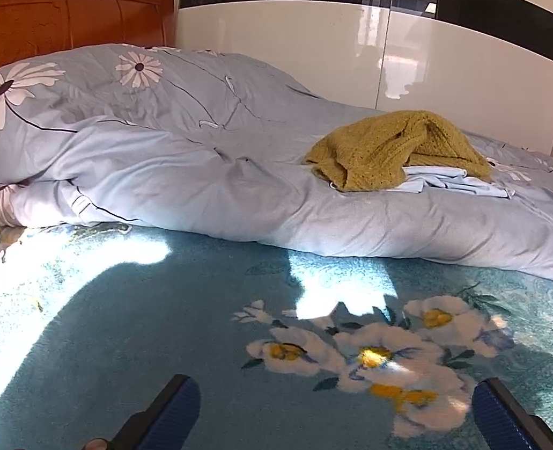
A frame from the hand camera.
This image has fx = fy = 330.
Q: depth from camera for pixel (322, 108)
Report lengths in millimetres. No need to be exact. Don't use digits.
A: One thousand one hundred nineteen millimetres
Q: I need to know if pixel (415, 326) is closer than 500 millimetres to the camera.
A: Yep
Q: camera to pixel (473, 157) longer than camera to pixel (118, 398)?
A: Yep
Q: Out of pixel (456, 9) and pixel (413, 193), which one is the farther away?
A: Pixel (456, 9)
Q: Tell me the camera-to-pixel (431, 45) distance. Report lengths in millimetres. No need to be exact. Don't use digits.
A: One thousand three hundred one millimetres
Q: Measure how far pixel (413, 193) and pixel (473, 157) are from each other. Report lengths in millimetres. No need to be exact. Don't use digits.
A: One hundred forty-seven millimetres
